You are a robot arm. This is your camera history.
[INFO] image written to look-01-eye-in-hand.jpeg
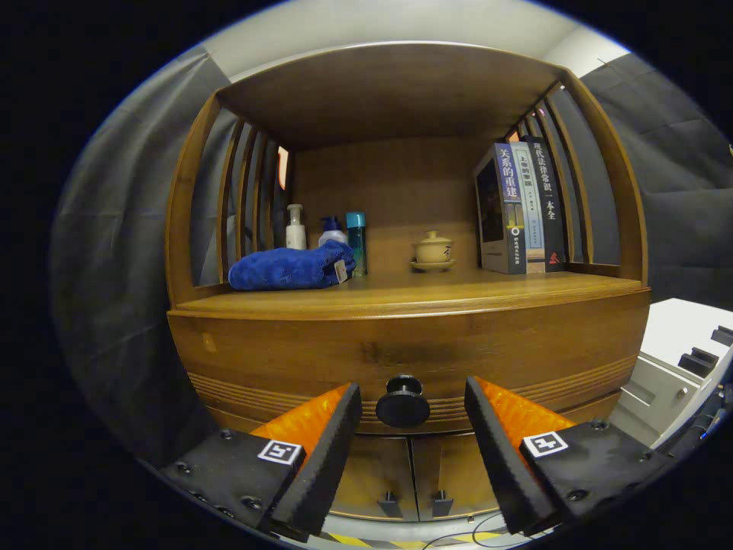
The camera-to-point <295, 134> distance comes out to 50.0 cm.
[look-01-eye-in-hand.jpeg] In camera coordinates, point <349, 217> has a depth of 55.4 cm.
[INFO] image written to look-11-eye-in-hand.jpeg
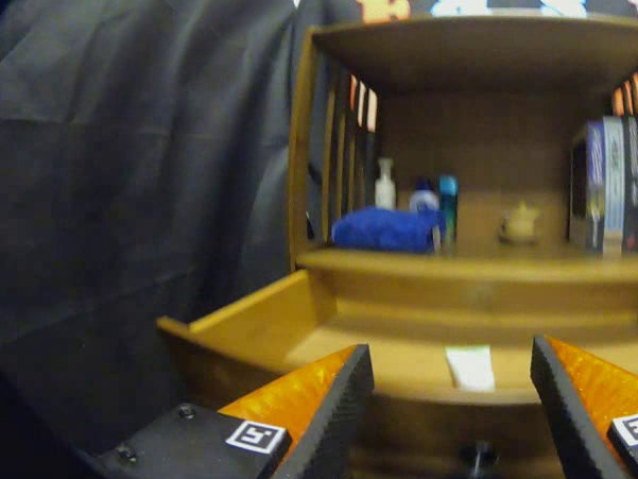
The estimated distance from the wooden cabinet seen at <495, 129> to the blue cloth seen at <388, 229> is 40.5 cm.
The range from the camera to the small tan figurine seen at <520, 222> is 63.3 cm.
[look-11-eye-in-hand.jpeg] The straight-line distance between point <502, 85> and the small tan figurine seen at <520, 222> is 35.5 cm.
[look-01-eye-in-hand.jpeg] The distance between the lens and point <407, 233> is 59.0 cm.
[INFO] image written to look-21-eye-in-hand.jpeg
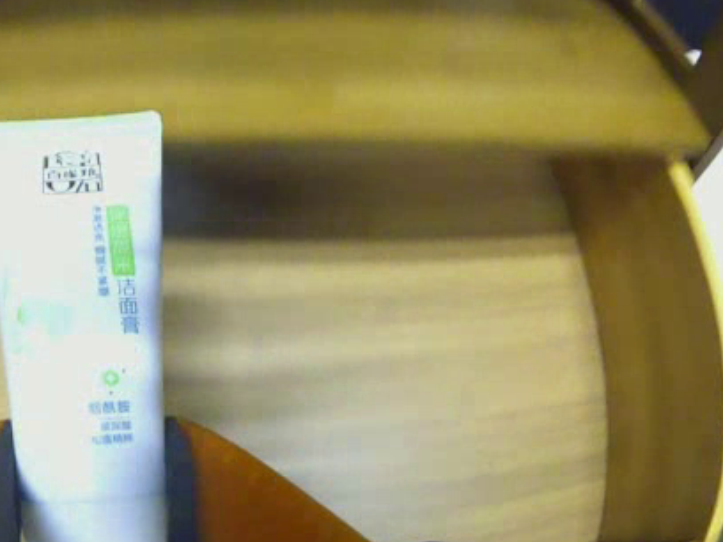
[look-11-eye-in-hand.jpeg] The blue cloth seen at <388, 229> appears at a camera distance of 57.9 cm.
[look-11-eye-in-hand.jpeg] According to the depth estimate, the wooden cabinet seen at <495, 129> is 68.5 cm from the camera.
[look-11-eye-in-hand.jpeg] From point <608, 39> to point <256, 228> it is 127.5 cm.
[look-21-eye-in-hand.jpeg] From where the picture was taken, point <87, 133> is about 10.8 cm away.
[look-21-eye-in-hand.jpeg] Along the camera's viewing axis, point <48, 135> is 10.5 cm out.
